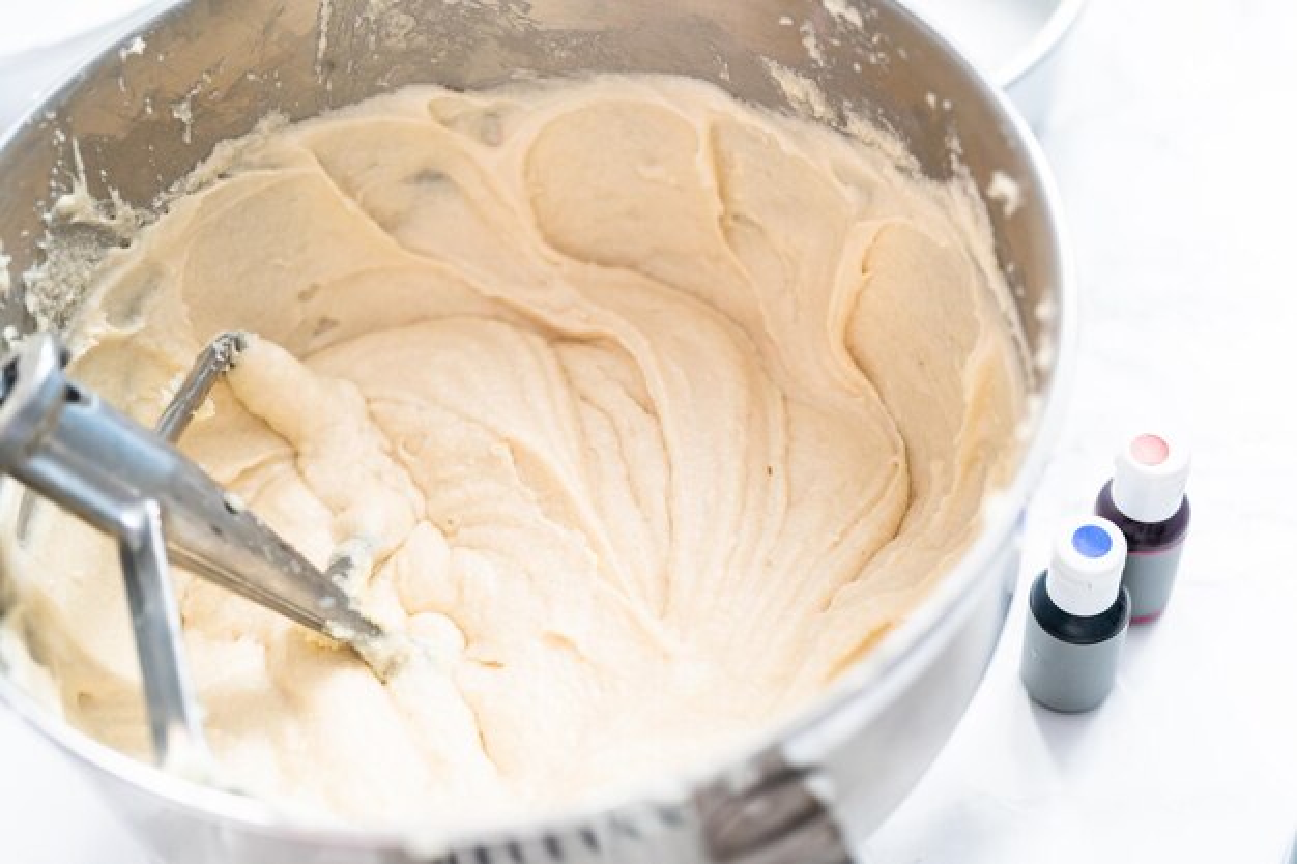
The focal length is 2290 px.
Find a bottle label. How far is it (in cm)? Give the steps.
Location: (1150, 579)
Endpoints: (1136, 620), (1179, 541)
Apparent size = sqrt((1179 - 1136)^2 + (620 - 541)^2) = 90 px
Physical size ≈ 2.4 cm
Distance from the camera = focal length * physical size / apparent size = 2290 * 2.4 / 90 = 61.1 cm
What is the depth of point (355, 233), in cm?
65.5
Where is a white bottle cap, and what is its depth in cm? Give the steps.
Location: (1086, 566)
Endpoints: (1074, 614), (1099, 516)
Apparent size = sqrt((1099 - 1074)^2 + (614 - 516)^2) = 101 px
Physical size ≈ 2.5 cm
Distance from the camera = focal length * physical size / apparent size = 2290 * 2.5 / 101 = 56.7 cm
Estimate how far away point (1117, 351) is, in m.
0.682
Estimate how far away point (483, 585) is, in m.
0.613
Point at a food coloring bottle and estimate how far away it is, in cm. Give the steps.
Location: (1078, 618)
Endpoints: (1059, 709), (1097, 516)
Apparent size = sqrt((1097 - 1059)^2 + (709 - 516)^2) = 197 px
Physical size ≈ 5.0 cm
Distance from the camera = focal length * physical size / apparent size = 2290 * 5.0 / 197 = 58.1 cm
